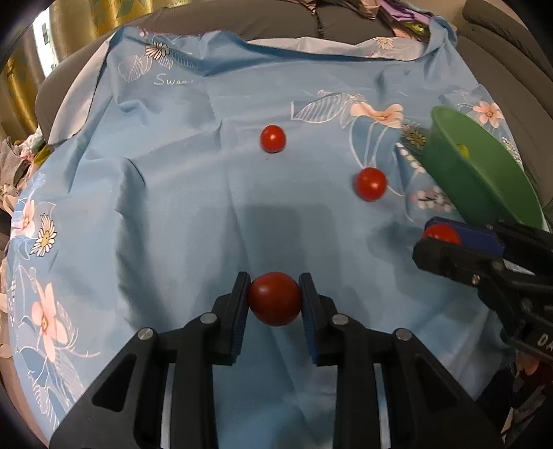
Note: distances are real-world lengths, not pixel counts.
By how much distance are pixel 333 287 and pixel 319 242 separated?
0.04 metres

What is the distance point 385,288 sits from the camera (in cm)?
14.5

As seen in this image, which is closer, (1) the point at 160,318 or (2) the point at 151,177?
(1) the point at 160,318

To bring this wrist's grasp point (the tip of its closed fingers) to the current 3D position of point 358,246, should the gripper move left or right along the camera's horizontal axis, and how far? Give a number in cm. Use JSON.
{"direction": "right", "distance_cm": 6.6}

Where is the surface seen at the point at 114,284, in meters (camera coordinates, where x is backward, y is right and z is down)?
(-0.112, -0.115, 0.042)

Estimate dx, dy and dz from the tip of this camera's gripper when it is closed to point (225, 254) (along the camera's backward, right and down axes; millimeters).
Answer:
(-28, -40, -13)

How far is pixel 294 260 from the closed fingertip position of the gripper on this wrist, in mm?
32

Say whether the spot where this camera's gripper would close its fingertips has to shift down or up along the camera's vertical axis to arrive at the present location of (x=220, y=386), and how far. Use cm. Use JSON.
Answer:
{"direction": "down", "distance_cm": 7.2}

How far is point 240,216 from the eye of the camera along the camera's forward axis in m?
0.18

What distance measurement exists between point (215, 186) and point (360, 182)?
13.4 centimetres

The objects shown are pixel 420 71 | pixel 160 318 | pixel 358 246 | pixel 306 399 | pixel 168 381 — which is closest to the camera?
pixel 168 381

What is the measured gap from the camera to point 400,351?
0.181 feet

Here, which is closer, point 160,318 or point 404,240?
point 160,318

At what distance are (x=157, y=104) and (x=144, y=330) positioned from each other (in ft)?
1.11

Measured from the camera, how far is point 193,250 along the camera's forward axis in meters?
0.16

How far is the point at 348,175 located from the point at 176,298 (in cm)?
19.3

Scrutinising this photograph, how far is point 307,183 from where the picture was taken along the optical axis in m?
0.20

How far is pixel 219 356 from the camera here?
0.06 m

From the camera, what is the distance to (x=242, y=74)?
1.121ft

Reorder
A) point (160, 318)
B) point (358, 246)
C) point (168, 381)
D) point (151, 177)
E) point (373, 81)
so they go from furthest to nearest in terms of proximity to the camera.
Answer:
point (373, 81)
point (151, 177)
point (358, 246)
point (160, 318)
point (168, 381)

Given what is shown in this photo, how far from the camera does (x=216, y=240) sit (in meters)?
0.16

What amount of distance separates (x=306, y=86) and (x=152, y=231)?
12.66 inches

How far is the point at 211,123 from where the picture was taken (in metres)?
0.20

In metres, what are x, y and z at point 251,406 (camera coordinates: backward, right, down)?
(-0.101, -0.017, 0.119)

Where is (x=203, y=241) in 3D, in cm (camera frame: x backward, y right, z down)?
(-16.3, -5.9, 1.3)

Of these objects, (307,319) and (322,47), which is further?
(322,47)

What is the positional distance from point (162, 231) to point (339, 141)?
0.21 meters
